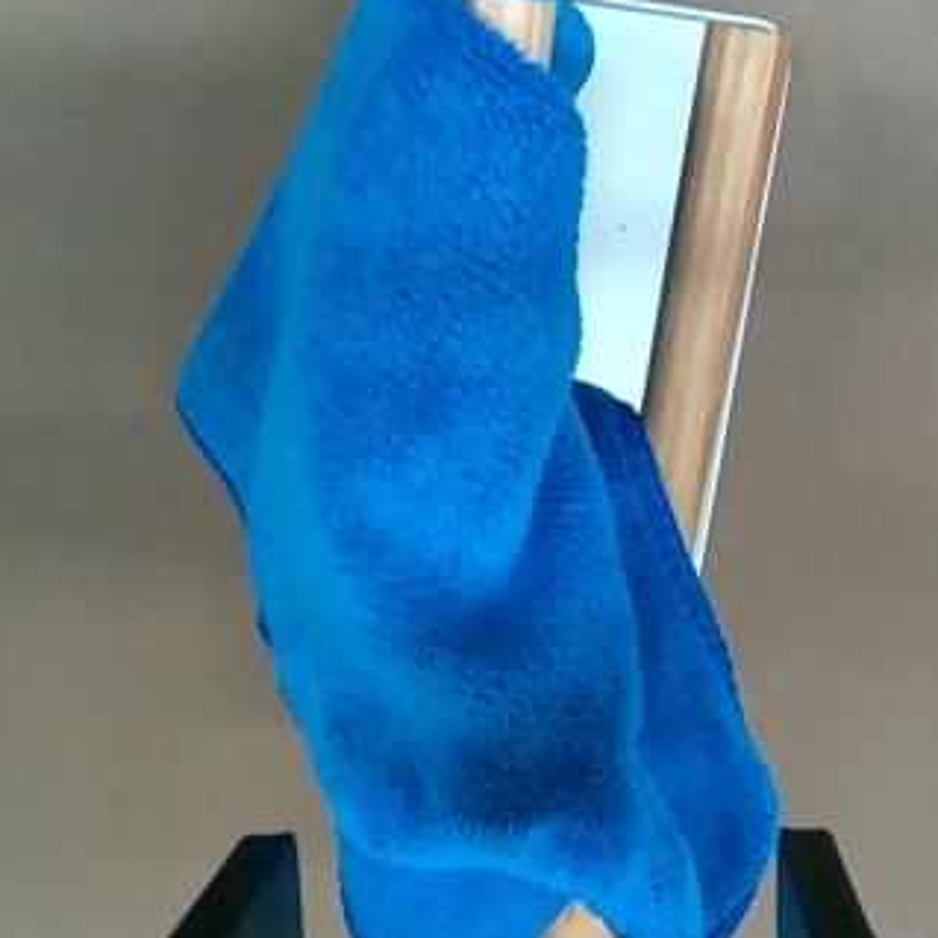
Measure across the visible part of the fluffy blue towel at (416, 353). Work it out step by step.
True size: about 16.0 cm
Edge pixels: (341, 45), (555, 919)
Size in the image = sqrt((555 - 341)^2 + (919 - 45)^2) = 900 px
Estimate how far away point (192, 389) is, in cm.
26.9
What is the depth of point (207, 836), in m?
0.365
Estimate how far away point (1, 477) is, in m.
0.315
